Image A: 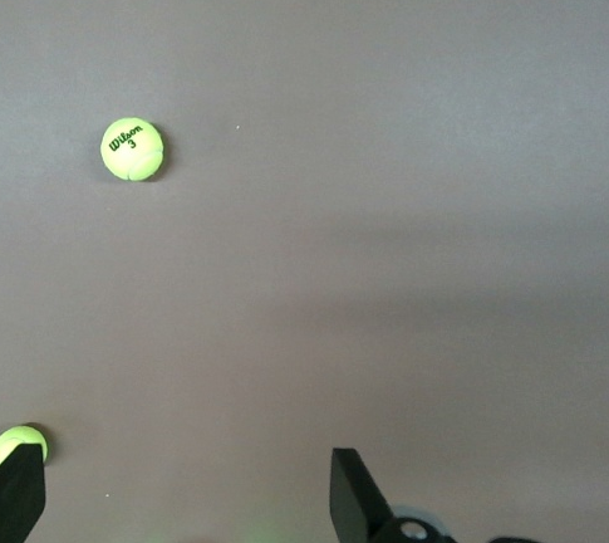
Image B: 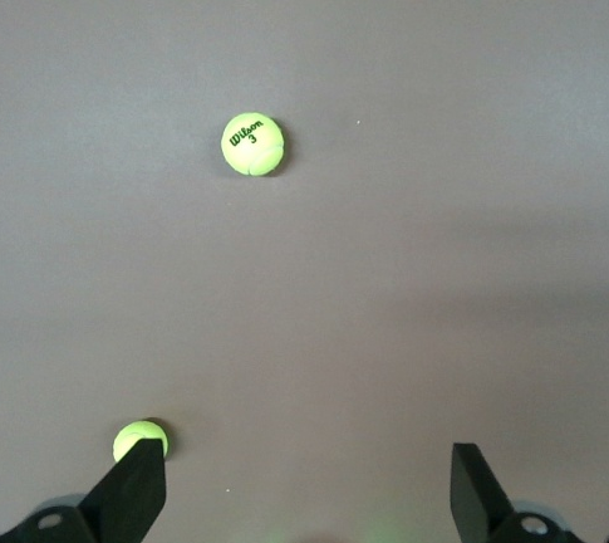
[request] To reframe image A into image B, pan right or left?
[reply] left
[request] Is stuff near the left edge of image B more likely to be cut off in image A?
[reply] yes
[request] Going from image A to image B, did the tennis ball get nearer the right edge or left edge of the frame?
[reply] right edge
